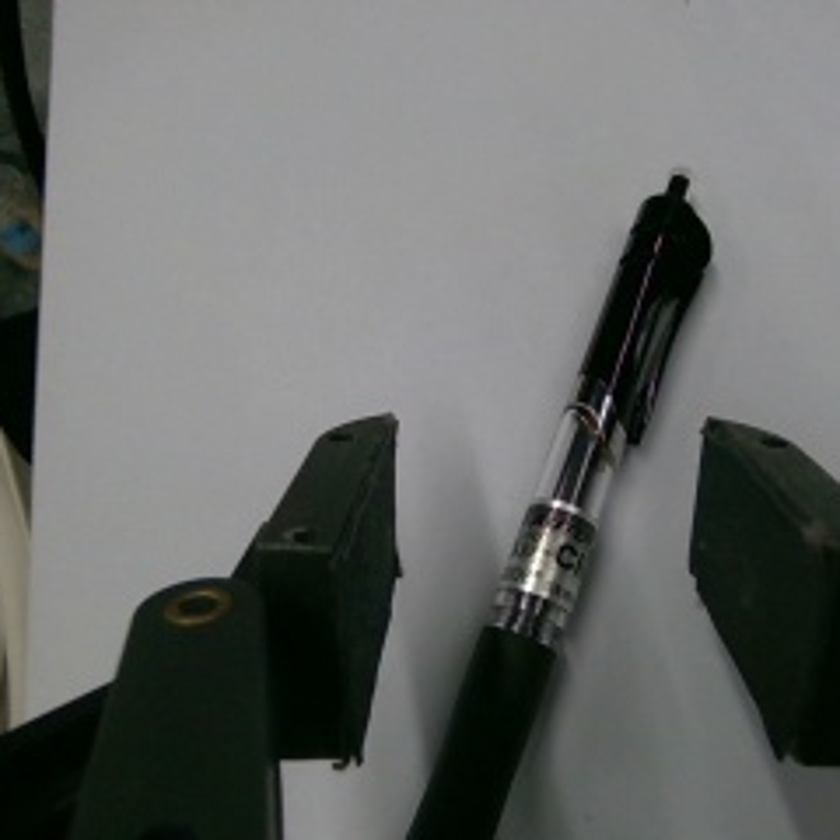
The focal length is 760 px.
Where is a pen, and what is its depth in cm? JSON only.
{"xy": [666, 257], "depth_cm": 14.1}
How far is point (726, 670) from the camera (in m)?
0.117
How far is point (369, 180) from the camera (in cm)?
16.9
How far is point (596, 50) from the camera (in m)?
0.182
